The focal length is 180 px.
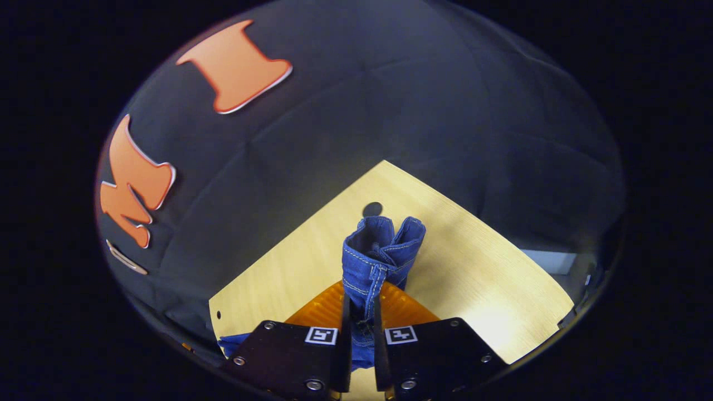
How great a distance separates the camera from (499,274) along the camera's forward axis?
7.99 inches

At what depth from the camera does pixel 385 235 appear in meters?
0.164

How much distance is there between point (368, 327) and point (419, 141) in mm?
535

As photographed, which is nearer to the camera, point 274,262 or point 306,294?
point 306,294

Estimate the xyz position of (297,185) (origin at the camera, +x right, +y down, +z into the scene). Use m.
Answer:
(-0.156, -0.056, 0.438)

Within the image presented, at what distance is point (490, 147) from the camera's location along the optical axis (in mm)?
441

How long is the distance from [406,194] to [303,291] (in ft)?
1.204

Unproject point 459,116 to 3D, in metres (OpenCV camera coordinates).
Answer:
(0.288, -0.286, 0.386)

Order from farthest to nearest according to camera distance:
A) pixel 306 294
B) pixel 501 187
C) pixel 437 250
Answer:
1. pixel 501 187
2. pixel 306 294
3. pixel 437 250

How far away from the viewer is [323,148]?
0.405 meters

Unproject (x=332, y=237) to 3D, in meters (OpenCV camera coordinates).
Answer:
(-0.065, 0.095, 0.446)

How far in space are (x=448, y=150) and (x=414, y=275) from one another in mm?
444

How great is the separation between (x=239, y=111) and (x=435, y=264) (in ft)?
1.586

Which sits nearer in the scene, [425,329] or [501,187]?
[425,329]

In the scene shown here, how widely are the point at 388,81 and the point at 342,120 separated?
0.172 metres

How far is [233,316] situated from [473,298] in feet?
2.428

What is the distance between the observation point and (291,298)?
1.206ft

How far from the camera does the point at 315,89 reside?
284mm

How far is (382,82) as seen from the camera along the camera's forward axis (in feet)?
1.107

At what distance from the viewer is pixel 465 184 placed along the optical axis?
0.585 meters

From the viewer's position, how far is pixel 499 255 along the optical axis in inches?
8.81

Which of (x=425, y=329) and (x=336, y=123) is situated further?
(x=336, y=123)

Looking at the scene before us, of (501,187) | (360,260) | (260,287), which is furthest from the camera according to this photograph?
(501,187)
